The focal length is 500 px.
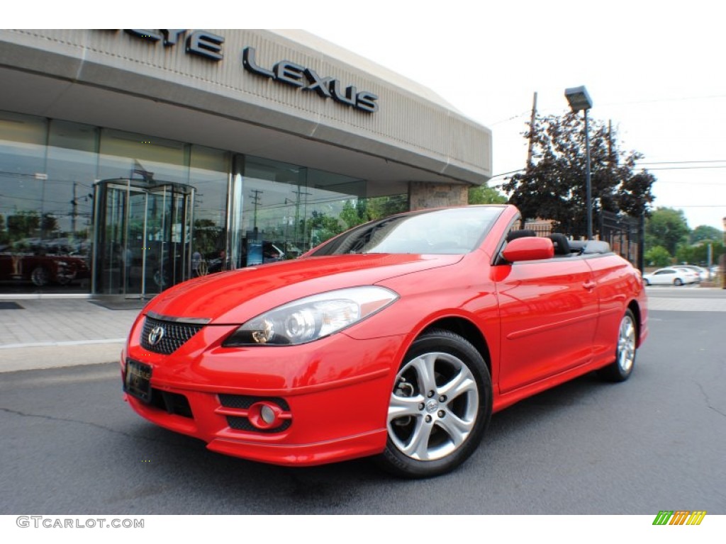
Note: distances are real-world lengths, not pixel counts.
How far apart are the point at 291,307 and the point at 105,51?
751cm

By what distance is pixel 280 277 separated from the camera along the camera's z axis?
8.30 ft

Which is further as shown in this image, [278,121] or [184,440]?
[278,121]

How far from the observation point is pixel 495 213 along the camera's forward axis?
10.9 feet

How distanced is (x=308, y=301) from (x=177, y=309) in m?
0.73

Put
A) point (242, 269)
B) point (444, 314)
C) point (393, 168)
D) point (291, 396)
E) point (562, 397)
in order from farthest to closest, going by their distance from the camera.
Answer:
point (393, 168)
point (562, 397)
point (242, 269)
point (444, 314)
point (291, 396)

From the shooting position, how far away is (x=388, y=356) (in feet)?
7.07

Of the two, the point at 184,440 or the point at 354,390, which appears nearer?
the point at 354,390

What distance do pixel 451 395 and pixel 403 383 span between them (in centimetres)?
27

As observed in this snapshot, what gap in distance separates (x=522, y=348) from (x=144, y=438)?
2.24m

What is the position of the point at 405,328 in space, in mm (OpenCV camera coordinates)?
(193, 253, 2234)

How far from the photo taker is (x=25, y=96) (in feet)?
28.9

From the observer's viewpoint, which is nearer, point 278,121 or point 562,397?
point 562,397

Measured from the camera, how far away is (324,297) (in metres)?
2.20

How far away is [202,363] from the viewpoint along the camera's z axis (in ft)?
6.86

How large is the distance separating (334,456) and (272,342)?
1.73 feet

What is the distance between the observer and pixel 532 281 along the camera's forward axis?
310 cm

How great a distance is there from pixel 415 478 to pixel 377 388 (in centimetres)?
53

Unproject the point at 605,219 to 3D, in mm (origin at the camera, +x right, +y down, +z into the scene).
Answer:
(7690, -1673, 15758)

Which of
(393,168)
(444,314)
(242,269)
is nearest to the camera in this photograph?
(444,314)

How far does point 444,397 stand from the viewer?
2.41 metres

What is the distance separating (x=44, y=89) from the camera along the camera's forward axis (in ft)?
27.5

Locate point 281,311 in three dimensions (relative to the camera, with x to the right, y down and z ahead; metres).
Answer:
(-0.35, 0.17, 2.14)
